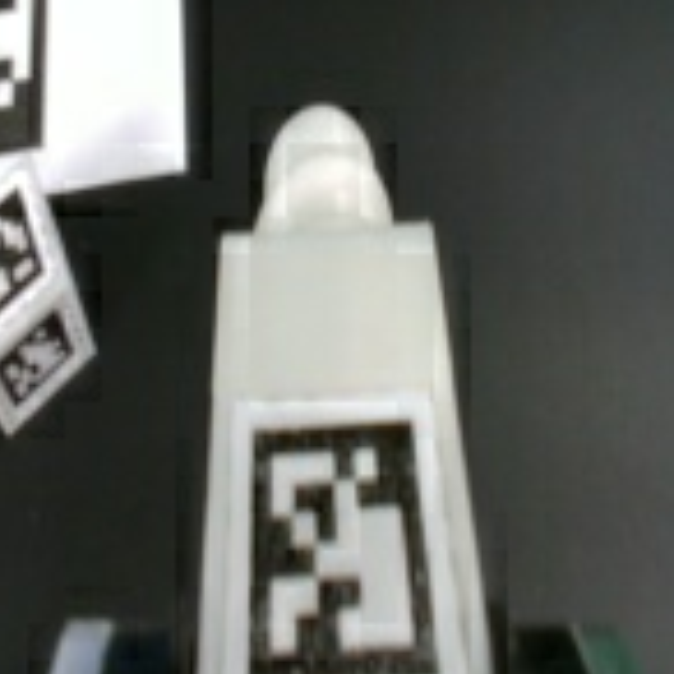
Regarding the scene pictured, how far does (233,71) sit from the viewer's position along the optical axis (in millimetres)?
265

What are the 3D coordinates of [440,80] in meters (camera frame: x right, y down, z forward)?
(0.038, -0.053, 0.267)

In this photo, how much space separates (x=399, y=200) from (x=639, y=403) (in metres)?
0.085

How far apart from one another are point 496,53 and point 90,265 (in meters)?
0.152

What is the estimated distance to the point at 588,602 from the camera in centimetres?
22.4

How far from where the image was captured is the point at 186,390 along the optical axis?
23.5 cm

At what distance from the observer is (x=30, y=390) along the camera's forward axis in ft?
0.737

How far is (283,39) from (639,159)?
128mm

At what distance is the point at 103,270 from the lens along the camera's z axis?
0.800 ft

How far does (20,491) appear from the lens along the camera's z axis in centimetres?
22.5

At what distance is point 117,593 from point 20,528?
33mm

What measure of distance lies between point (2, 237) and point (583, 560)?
18.3 centimetres

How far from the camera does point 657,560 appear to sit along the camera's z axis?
0.228 metres

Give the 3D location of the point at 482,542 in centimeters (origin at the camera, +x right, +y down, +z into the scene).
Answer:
(4.4, 3.5, 22.7)

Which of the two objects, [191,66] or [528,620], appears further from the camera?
[191,66]

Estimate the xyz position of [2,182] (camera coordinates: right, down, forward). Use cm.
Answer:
(-10.2, -2.7, 21.8)

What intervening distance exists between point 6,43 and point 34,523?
0.107 metres

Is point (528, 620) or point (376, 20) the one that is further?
point (376, 20)

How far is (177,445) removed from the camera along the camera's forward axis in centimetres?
23.0

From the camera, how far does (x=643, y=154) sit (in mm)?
262
